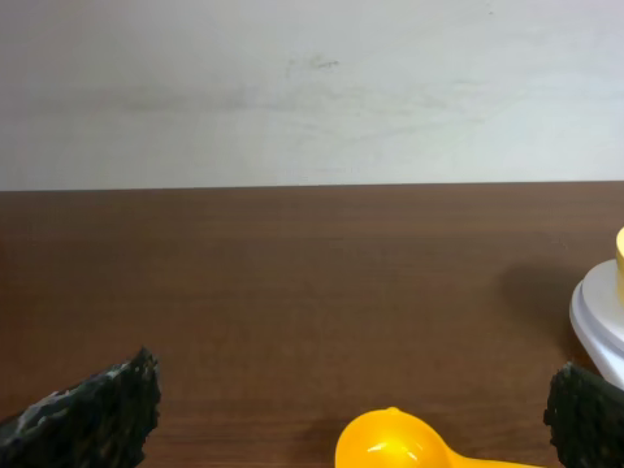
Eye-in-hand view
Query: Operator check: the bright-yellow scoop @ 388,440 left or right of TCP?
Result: right
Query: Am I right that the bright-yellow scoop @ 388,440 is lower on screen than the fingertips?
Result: yes
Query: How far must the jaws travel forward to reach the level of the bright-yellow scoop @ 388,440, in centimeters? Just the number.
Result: 9.7
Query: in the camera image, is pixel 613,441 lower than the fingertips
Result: yes
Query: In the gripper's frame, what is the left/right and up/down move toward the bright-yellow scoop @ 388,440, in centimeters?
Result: 1.7 to the right; 14.4 down
